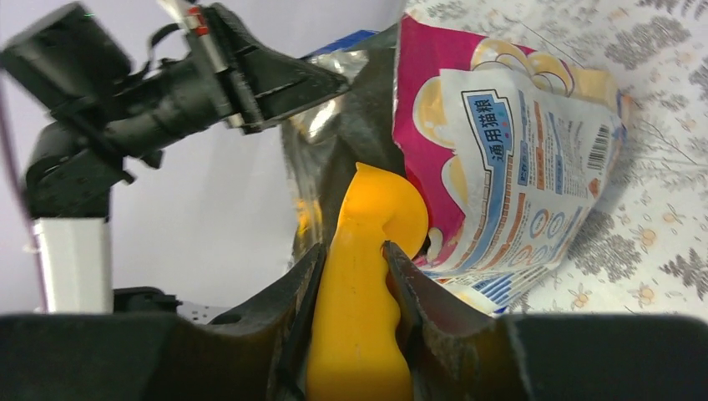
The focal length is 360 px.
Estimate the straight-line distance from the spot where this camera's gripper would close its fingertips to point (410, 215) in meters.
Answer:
0.04

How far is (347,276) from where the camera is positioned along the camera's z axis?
10.9 cm

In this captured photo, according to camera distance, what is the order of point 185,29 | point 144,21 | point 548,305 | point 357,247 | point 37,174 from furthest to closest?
1. point 144,21
2. point 548,305
3. point 37,174
4. point 185,29
5. point 357,247

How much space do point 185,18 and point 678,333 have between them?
31.7 centimetres

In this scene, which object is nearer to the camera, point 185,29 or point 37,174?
point 185,29

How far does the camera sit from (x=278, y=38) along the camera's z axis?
28.31 inches

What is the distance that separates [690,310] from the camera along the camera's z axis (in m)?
0.34

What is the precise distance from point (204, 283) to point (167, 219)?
19.3 centimetres

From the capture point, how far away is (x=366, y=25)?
0.80 m

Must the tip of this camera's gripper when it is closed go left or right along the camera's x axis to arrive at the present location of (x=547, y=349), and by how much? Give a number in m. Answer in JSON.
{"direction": "right", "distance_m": 0.018}

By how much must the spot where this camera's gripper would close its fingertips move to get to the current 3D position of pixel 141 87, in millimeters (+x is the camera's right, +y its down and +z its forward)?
(-177, -115, 145)

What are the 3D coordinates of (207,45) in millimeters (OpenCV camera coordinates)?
(-114, -121, 272)

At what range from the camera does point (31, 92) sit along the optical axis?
0.26 metres

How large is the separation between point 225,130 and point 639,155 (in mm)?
682

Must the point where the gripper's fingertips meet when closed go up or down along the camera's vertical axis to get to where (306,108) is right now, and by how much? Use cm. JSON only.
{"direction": "up", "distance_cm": 9.9}

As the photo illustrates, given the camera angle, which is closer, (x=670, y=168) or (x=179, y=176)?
(x=670, y=168)

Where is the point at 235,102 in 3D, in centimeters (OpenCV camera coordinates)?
(-9.8, -8.2, 29.0)

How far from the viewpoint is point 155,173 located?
70.1cm

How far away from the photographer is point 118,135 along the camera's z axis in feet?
0.98

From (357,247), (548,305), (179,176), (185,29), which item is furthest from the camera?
(179,176)

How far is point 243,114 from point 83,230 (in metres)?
0.19

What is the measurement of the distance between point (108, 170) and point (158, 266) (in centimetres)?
54.9

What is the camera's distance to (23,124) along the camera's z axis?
0.57 m

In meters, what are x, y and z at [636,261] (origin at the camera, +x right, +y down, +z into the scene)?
(0.295, 0.060, 0.377)

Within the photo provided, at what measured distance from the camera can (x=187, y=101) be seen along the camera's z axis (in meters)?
0.29

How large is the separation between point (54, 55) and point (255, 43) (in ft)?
0.46

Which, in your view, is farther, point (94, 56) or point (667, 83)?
point (667, 83)
